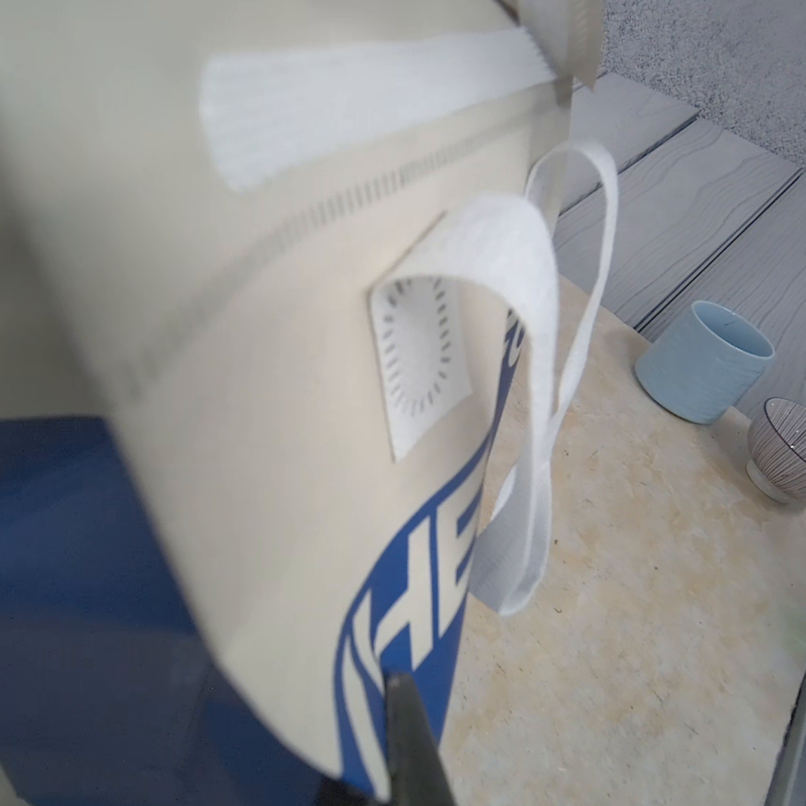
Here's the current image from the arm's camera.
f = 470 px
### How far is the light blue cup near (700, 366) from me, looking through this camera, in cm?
47.3 cm.

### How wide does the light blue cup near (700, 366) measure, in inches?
4.9 in.

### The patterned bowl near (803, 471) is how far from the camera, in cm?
41.7 cm.

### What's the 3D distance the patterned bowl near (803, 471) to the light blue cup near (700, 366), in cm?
12.0 cm.

